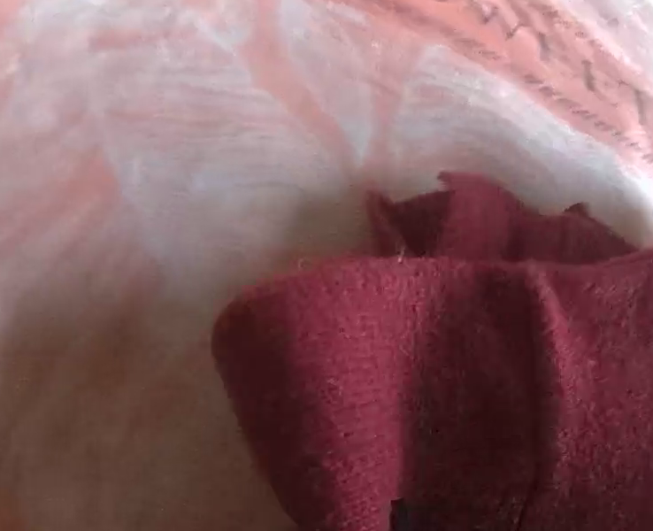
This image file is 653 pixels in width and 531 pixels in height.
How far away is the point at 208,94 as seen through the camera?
0.703 ft

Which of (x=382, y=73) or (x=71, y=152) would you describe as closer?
(x=71, y=152)

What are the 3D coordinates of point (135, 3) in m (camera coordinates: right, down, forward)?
(-0.093, -0.133, 0.236)

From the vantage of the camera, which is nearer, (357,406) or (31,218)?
(357,406)

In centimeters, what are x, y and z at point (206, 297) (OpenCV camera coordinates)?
(-3.8, 1.0, 17.2)

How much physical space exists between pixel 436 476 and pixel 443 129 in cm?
16.7

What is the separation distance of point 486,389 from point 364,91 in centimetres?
15.5

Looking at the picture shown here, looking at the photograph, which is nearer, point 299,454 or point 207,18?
point 299,454

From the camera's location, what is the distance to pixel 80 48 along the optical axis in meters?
0.214

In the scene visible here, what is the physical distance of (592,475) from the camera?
0.404 feet

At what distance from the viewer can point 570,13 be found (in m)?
0.367

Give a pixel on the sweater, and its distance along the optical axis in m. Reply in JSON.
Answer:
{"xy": [603, 413], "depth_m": 0.131}

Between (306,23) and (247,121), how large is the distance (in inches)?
3.12

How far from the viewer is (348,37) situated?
256mm

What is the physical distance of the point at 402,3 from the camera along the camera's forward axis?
28.5 cm

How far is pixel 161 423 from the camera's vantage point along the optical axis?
5.88 inches

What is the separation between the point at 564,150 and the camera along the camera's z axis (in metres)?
0.266

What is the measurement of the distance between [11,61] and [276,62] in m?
0.120
